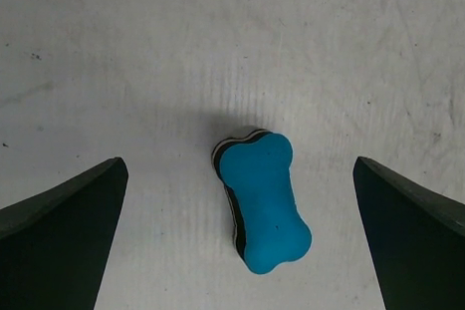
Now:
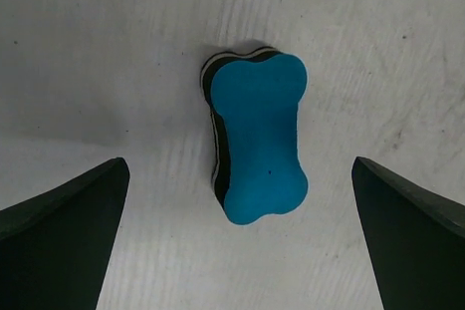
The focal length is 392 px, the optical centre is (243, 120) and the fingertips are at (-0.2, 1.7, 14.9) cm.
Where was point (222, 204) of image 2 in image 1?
[243, 259]
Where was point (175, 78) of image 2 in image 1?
[193, 164]
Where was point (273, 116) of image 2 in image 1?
[271, 182]
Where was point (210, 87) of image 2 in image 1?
[219, 166]
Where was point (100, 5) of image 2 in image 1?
[133, 120]
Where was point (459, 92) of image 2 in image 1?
[429, 137]
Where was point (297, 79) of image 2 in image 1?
[284, 150]
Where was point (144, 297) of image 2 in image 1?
out of view
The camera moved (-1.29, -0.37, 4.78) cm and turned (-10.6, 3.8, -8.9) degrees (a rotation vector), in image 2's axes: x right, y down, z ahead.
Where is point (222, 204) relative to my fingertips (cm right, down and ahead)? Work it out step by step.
Match in image 1: (243, 259)
Lens distortion: small
With the camera's turn undone = (243, 259) rotated by (10.6, -3.8, 8.9) degrees = (202, 179)
Parallax in y = 179 - 204 = -25 px
Pixels from centre = 179 - 120 = 59 px
Depth = (focal length · move down - pixels from centre · move ahead) / parallax = (392 · (-0.37) - 59 · 4.78) / (-25) = (-145.04 - 282.02) / (-25) = -427.06 / (-25) = 17.1 cm
Right of the camera = (x - centre x) · depth / focal length = (222 - 243) · 17.1 / 392 = -0.9 cm
Down from the camera = (y - centre y) · depth / focal length = (204 - 120) · 17.1 / 392 = 3.7 cm
From the fingertips = (right, down, depth) - fingertips = (-0.9, 3.7, 17.1) - (-0.2, 1.7, 14.9) = (-0.7, 2.0, 2.2) cm
Would the fingertips close on that exact spot? no
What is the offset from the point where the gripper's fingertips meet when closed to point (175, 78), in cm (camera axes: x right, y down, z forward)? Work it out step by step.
Match in image 1: (193, 164)
Lens distortion: small
With the camera's turn undone = (193, 164) rotated by (10.6, -3.8, 8.9) degrees = (166, 81)
Parallax in x = 166 - 175 = -9 px, too small to triangulate
Estimated depth ≈ 15.6 cm
Right of the camera = (x - centre x) · depth / focal length = (175 - 243) · 15.6 / 392 = -2.7 cm
Down from the camera = (y - centre y) · depth / focal length = (78 - 120) · 15.6 / 392 = -1.7 cm
From the fingertips = (right, down, depth) - fingertips = (-2.7, -1.7, 15.6) - (-0.2, 1.7, 14.9) = (-2.5, -3.4, 0.7) cm
Would the fingertips close on that exact spot? no
